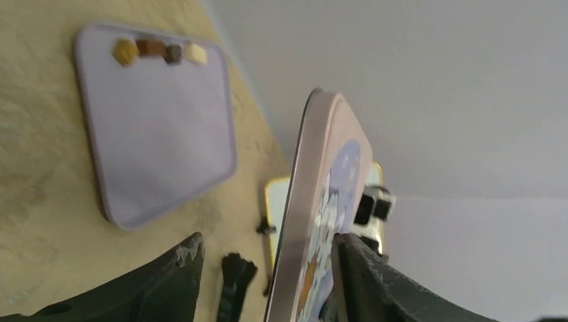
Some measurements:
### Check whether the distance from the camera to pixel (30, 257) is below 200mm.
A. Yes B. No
B

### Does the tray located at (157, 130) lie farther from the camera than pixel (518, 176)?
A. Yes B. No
B

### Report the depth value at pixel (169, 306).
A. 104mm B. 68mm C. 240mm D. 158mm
A

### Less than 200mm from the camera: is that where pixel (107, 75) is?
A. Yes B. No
B

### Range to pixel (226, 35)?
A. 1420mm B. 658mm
B

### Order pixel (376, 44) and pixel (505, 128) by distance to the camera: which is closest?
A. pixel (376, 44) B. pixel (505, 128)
A

